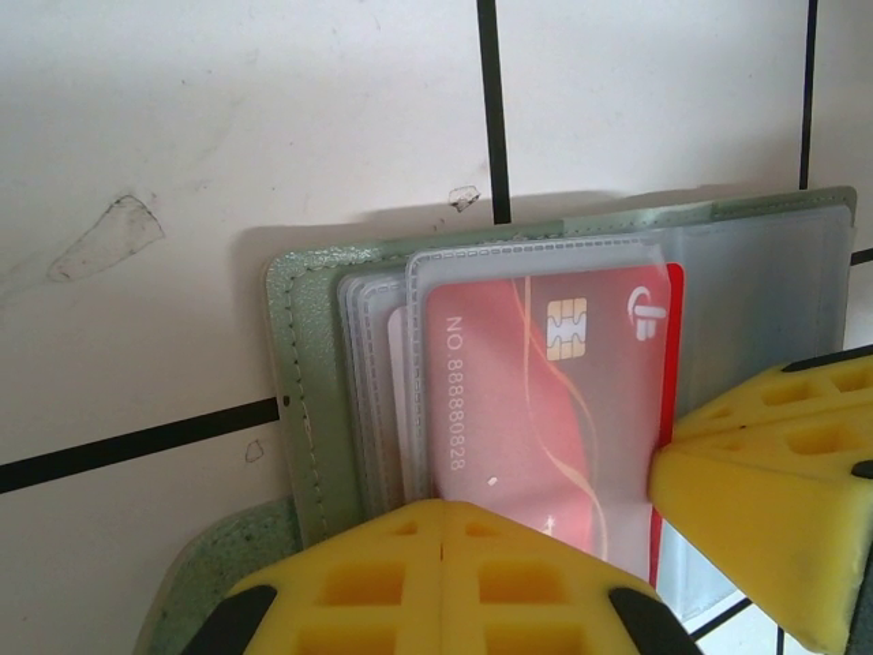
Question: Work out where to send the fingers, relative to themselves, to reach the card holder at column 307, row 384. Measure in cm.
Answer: 2 centimeters to the left; 3 centimeters up; 0 centimeters forward.

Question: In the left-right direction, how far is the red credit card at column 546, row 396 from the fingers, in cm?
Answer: 2 centimeters to the right.

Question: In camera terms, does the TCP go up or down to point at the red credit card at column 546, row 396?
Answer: Up.

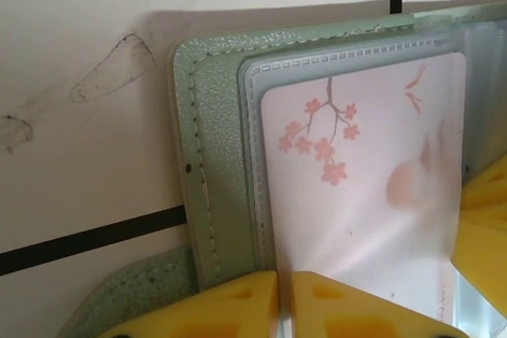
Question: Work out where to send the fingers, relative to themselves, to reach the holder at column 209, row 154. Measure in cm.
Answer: 1 centimeter to the left; 3 centimeters up; 0 centimeters forward.

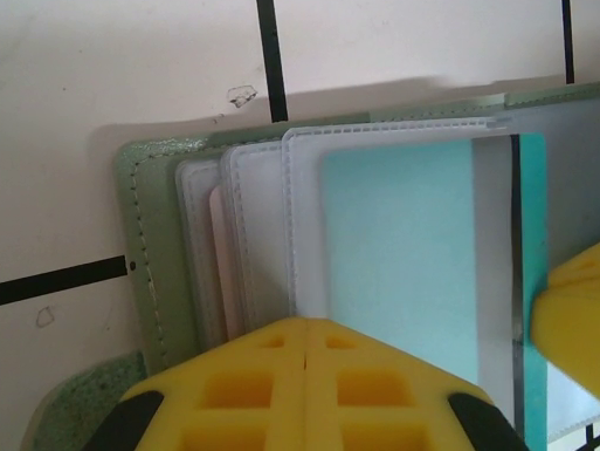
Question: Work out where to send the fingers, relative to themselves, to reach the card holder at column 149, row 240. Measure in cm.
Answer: 3 centimeters to the left; 2 centimeters up; 0 centimeters forward.

